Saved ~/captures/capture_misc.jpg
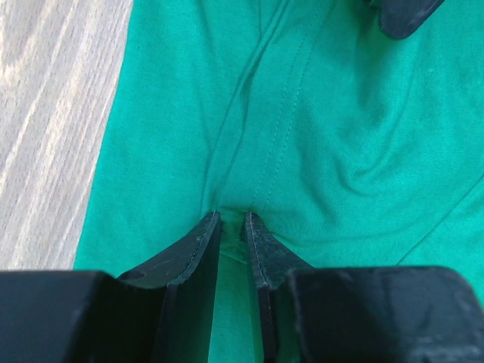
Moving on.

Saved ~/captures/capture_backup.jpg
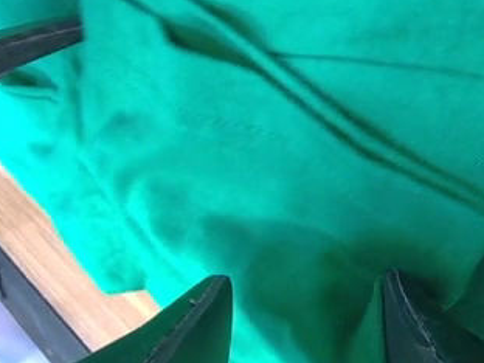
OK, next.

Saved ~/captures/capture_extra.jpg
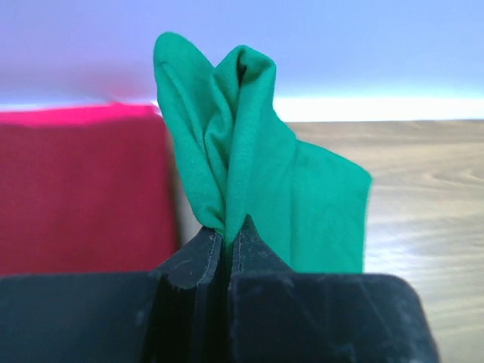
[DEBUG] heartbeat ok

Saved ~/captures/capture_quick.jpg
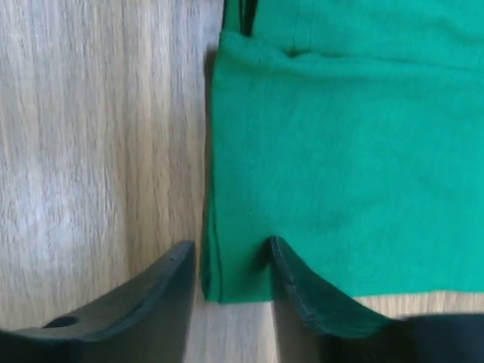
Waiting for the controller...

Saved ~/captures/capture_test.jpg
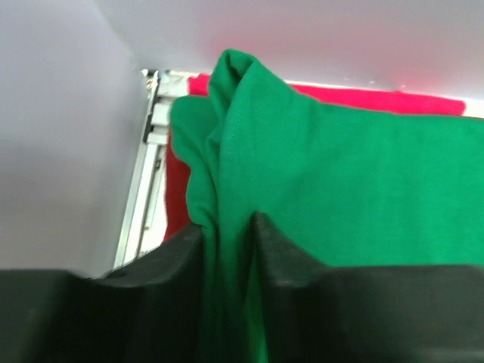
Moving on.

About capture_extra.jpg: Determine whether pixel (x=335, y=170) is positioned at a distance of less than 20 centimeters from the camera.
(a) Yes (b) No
b
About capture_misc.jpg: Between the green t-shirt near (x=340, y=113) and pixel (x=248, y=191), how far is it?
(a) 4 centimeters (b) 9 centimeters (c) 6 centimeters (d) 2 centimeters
c
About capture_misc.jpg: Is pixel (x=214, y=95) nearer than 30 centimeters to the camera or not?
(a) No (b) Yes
b
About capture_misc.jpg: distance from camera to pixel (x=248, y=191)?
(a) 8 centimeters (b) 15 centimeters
b
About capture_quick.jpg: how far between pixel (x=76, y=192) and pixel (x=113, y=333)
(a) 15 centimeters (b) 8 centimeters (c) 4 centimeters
b
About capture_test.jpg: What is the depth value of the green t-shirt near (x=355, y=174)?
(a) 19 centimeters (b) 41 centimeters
a
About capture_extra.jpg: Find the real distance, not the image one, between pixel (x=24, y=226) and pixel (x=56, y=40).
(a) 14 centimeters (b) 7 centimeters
a
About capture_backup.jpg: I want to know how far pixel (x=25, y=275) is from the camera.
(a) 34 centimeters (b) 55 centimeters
b
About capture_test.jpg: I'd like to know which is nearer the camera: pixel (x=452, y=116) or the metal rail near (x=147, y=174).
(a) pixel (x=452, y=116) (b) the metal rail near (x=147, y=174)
a
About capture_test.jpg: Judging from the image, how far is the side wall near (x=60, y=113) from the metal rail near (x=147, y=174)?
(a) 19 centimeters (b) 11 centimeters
b
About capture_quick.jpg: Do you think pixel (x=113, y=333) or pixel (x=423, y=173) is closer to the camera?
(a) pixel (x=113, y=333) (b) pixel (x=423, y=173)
a
